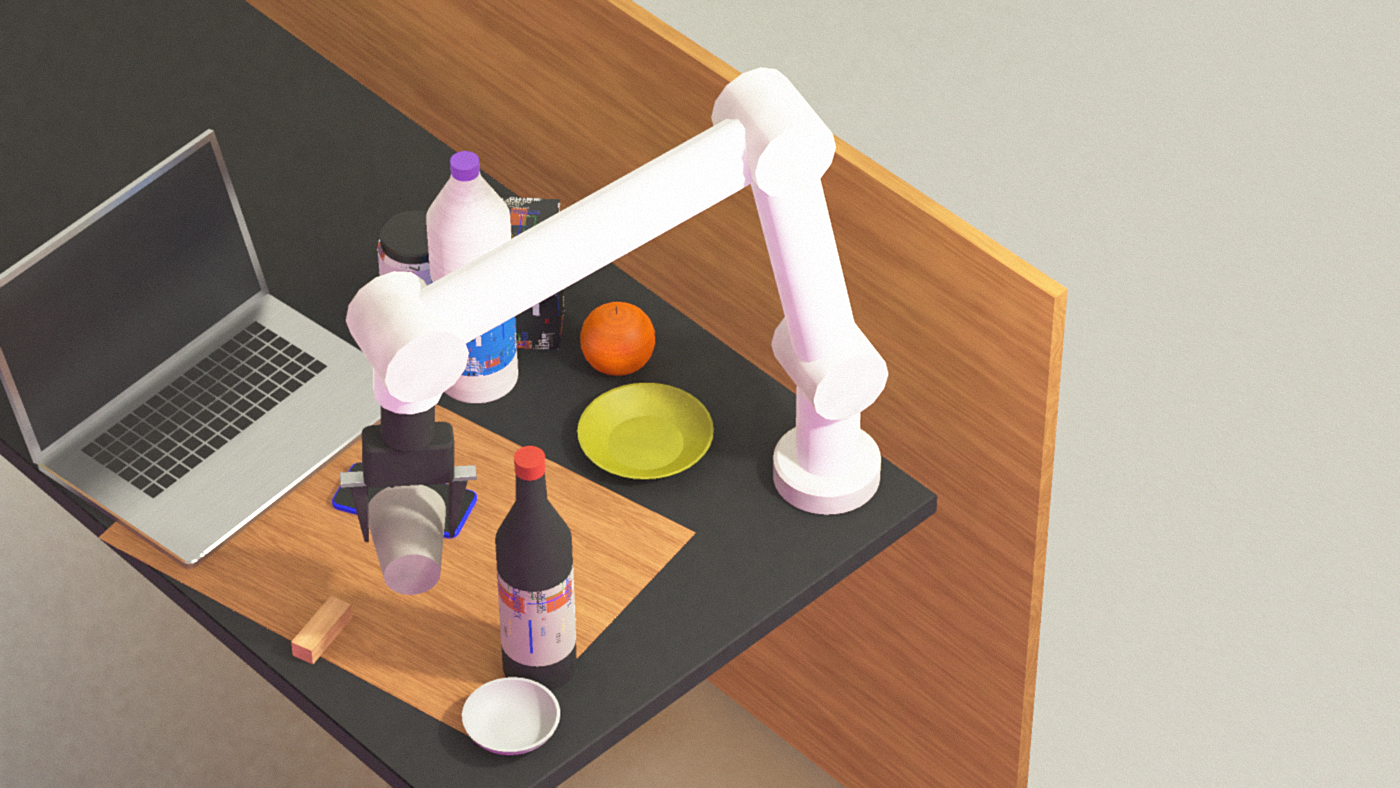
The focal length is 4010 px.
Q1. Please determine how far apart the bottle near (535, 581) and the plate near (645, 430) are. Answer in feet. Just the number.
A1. 1.4

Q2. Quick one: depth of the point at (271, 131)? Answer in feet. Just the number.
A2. 15.4

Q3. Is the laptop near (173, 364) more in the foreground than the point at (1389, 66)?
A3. Yes

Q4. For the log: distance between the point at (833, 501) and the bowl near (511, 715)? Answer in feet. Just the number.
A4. 1.4

